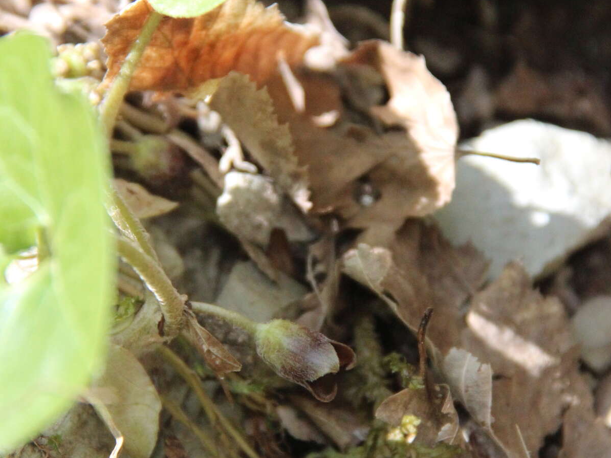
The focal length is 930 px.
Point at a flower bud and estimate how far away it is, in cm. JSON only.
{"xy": [303, 356], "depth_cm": 16.0}
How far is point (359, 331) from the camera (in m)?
0.18
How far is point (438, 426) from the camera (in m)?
0.17
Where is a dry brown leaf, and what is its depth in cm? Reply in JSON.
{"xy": [208, 44], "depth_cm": 18.3}
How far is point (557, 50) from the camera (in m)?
0.24
